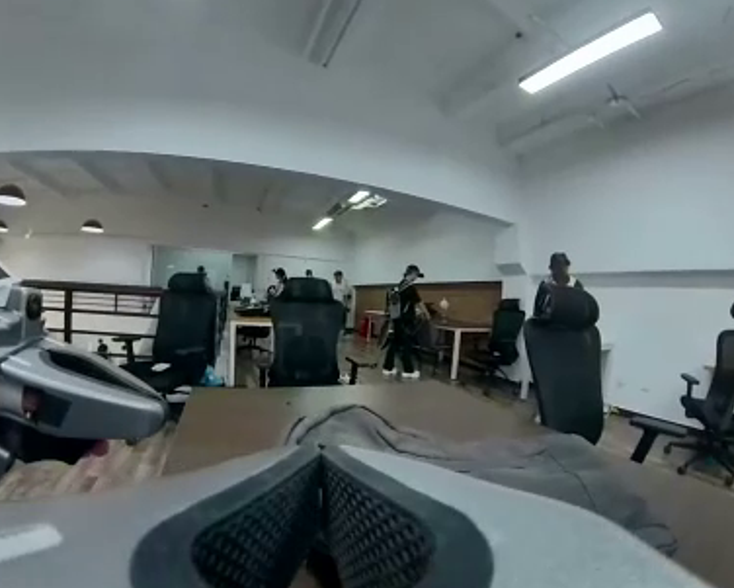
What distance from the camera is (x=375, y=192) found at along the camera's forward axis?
9.366ft

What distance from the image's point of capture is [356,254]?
5308 millimetres

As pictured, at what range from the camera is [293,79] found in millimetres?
2345

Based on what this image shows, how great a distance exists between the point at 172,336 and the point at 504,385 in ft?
11.976

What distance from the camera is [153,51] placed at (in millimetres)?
1754

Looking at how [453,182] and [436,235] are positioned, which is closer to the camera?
[453,182]

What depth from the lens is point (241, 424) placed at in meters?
0.526

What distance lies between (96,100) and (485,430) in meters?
3.297

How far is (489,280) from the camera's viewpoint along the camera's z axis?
4.112 metres

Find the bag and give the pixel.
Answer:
[479, 448]

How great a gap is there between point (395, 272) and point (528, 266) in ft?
7.587

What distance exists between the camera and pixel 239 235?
4608 millimetres

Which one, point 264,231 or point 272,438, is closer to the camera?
point 272,438

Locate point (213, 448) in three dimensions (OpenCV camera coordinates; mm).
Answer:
(-253, 265, 422)

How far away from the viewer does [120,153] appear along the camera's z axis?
1.763 metres

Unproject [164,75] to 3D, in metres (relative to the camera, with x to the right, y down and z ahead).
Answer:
(-1.657, -1.920, 1.834)

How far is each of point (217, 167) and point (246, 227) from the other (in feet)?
7.784

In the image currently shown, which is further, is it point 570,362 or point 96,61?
point 96,61
